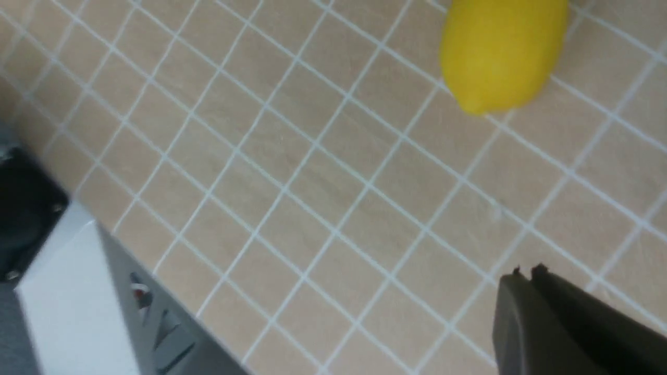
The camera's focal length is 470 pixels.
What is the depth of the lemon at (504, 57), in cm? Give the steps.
Real span: about 6.4 cm
Endpoints: (440, 57), (558, 57)
Span in the image = 558 - 440 = 118 px
Depth = focal length * real span / span in the image = 470 * 6.4 / 118 = 25.5 cm
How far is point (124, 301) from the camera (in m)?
0.430
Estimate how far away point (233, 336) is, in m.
0.354
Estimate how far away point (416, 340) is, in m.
0.315
